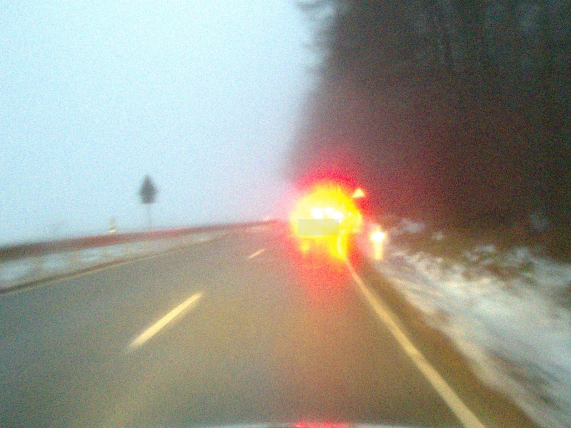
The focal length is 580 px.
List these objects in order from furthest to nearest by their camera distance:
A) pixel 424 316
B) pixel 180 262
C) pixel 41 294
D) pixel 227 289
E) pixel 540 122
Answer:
pixel 180 262, pixel 540 122, pixel 227 289, pixel 41 294, pixel 424 316

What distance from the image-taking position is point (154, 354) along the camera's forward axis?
20.1 ft

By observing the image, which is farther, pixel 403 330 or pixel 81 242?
pixel 81 242

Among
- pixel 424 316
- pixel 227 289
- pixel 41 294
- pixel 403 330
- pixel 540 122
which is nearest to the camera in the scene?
pixel 403 330

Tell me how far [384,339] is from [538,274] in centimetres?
541

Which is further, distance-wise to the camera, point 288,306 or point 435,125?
point 435,125

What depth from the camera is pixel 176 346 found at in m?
6.40

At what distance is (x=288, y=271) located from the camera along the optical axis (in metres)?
14.2

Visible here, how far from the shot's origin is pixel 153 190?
72.5 ft

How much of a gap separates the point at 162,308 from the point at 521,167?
8.20m

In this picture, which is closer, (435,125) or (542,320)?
(542,320)

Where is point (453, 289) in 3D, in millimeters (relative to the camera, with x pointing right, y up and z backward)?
(3521, -1514, -12096)

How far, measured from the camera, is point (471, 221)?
1944 centimetres

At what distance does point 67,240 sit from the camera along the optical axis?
14359 millimetres

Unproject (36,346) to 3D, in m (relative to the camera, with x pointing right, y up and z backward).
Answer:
(-2.74, -1.39, -6.31)

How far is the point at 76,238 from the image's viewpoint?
14690 millimetres

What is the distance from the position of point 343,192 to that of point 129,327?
35.9 meters

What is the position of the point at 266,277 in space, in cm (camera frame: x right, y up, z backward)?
(-42, -134, -1274)

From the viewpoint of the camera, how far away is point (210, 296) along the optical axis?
33.2 ft

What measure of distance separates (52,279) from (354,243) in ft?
39.3

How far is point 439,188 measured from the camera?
19903 millimetres

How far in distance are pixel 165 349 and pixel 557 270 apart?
790cm

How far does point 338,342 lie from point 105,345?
263 cm
